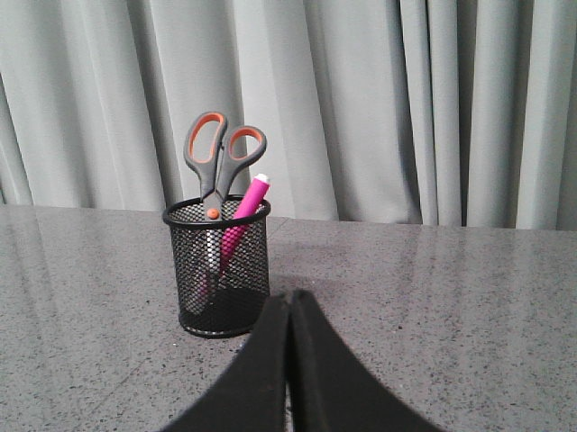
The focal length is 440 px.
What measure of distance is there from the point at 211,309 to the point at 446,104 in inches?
15.04

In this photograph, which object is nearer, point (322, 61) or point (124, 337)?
point (124, 337)

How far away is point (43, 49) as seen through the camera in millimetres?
716

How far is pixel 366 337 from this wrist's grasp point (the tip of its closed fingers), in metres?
0.250

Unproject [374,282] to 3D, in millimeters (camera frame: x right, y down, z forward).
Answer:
(82, 75, 440)

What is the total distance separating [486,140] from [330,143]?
205 mm

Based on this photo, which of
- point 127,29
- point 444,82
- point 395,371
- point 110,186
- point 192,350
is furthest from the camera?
point 110,186

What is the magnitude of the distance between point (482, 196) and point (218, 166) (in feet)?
1.153

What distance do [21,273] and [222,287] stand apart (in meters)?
0.298

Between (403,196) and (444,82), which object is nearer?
(444,82)

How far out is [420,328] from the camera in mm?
357

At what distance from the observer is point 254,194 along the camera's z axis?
15.14 inches

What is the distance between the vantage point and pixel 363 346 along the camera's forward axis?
33.8 centimetres

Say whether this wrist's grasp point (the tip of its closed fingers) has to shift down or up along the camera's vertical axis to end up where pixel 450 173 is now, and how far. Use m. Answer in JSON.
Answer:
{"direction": "up", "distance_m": 0.075}

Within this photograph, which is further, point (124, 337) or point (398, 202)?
point (398, 202)

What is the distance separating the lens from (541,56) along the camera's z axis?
1.650 ft

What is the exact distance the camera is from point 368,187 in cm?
64.0

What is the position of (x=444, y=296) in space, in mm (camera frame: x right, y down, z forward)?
(139, 82, 405)

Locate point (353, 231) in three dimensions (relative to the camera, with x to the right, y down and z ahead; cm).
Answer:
(8.2, 3.3, 58.3)

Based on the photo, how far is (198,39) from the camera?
2.060ft

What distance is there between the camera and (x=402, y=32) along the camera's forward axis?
55.0 cm

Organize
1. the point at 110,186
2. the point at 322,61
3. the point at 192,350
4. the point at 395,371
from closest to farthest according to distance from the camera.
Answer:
1. the point at 395,371
2. the point at 192,350
3. the point at 322,61
4. the point at 110,186

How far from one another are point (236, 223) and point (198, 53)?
38.2 cm

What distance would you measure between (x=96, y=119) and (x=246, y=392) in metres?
0.772

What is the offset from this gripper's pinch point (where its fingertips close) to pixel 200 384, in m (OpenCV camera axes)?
(-0.064, 0.091, 0.189)

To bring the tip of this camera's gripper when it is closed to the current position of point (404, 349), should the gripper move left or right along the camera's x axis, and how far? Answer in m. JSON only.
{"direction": "right", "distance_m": 0.083}

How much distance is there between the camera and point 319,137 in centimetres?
62.3
